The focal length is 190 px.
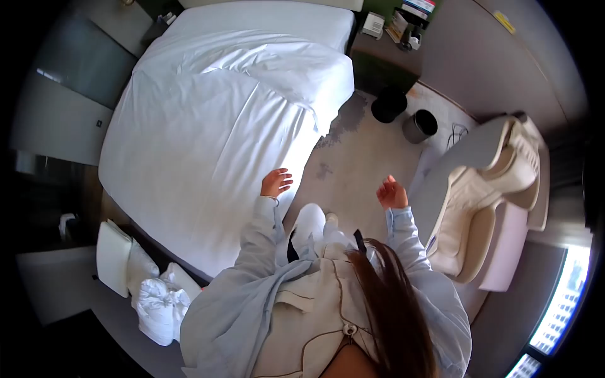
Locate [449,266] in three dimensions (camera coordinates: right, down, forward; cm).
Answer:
(99.9, 55.4, 95.3)

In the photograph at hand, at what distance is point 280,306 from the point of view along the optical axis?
0.779 ft

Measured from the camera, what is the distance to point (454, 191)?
0.958 metres

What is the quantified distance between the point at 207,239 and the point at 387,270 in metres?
0.826

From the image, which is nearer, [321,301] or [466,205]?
[321,301]

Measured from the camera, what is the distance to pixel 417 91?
1.382 metres

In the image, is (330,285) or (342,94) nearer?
(330,285)

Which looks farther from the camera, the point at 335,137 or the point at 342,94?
the point at 335,137

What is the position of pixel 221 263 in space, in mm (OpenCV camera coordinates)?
(-394, 372, 812)

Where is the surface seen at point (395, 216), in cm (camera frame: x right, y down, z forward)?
(23.4, 8.0, 44.8)

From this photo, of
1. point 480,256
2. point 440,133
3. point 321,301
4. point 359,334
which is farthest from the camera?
point 440,133

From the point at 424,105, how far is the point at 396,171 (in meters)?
0.721

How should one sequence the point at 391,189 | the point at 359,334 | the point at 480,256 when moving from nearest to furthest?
1. the point at 359,334
2. the point at 391,189
3. the point at 480,256

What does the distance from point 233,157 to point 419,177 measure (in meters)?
1.251

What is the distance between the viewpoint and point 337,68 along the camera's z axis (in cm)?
82.5

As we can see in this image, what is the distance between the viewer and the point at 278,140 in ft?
2.809

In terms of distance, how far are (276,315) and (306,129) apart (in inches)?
32.08

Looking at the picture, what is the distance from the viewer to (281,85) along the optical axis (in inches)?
33.31

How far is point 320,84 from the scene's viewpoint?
81.0 cm

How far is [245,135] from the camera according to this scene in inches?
34.09

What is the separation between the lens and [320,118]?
914 mm

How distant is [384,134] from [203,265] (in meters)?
1.527

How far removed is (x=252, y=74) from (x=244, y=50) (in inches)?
6.65
